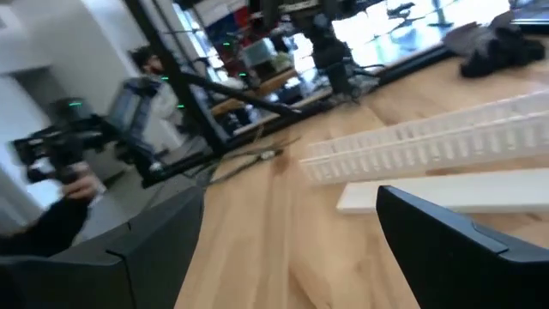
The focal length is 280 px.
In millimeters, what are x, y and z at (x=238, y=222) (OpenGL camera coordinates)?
(-57, -111, -441)

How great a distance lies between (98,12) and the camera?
3.195m

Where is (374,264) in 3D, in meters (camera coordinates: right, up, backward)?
(0.098, -0.110, -0.270)

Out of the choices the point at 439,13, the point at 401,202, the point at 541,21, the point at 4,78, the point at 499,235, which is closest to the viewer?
the point at 499,235

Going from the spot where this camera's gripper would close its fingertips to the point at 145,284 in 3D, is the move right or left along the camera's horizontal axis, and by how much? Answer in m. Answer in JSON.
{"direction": "left", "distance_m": 0.041}

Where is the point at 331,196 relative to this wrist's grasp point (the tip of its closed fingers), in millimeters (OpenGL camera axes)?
(70, -42, -283)

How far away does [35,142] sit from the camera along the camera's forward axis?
50.6 centimetres

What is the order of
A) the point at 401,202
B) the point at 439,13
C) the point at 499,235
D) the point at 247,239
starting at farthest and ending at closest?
the point at 439,13 → the point at 247,239 → the point at 401,202 → the point at 499,235

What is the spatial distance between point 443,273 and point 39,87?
443.3 cm

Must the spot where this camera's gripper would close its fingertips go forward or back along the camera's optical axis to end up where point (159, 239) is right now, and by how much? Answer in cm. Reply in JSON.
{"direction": "back", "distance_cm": 3.9}

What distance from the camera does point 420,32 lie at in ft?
12.536

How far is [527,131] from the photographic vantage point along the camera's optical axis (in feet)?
0.921

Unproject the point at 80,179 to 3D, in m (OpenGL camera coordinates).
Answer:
(-0.374, -0.051, -0.527)

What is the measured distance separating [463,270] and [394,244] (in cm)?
2.9

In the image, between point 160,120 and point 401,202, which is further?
point 160,120

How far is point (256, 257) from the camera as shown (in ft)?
1.153

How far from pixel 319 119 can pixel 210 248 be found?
0.395 metres

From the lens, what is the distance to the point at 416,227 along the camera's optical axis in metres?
0.082

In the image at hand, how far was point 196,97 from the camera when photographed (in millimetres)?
705

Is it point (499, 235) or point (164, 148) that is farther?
point (164, 148)

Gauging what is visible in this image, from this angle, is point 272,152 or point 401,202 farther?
point 272,152

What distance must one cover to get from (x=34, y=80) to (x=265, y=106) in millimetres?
3932

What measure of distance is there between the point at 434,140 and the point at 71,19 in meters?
4.087

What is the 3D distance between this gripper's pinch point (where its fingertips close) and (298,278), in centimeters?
22.2

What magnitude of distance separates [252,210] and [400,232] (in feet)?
1.235

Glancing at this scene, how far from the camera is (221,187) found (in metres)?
0.588

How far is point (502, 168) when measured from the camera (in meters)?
0.298
